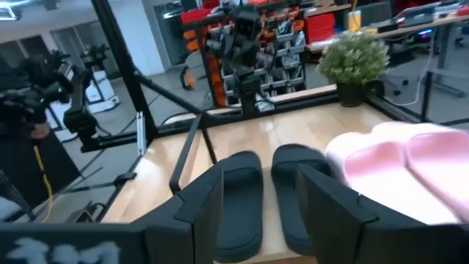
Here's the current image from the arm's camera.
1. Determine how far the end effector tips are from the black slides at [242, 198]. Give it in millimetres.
284 mm
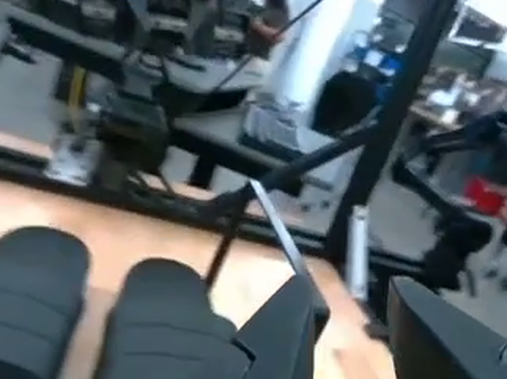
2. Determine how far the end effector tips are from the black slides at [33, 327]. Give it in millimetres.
246 mm
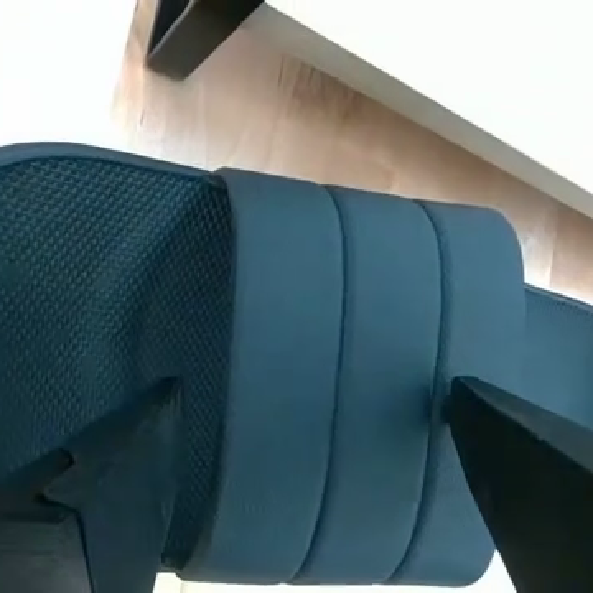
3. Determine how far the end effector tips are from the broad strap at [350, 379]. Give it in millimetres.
17 mm
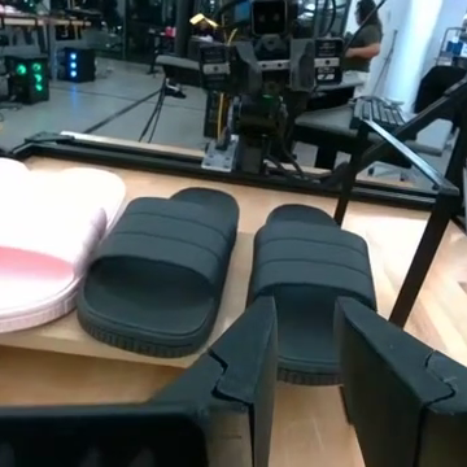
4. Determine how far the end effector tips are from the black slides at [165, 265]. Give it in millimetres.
181 mm
